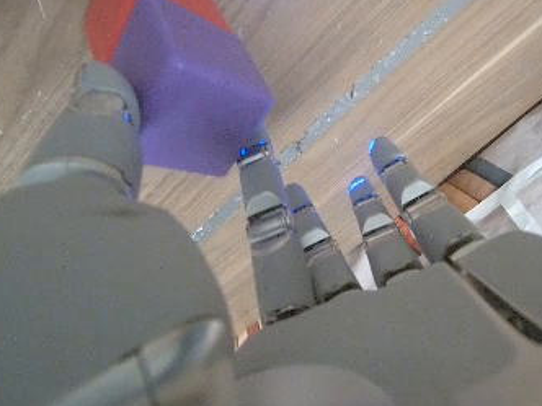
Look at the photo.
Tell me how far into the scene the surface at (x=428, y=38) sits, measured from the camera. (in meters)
From the viewpoint of this photo, the surface at (x=428, y=38) is 0.253 m away.
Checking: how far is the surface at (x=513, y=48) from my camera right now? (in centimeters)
The distance between the lens and the surface at (x=513, y=48) is 29.5 cm.
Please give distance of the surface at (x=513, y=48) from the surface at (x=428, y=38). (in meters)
The surface at (x=513, y=48) and the surface at (x=428, y=38) are 0.109 m apart.
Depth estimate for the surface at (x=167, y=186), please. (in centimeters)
The camera sees the surface at (x=167, y=186) at a depth of 28.4 cm.
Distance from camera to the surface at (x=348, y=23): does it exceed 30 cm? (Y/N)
N
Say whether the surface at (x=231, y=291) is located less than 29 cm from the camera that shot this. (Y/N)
N
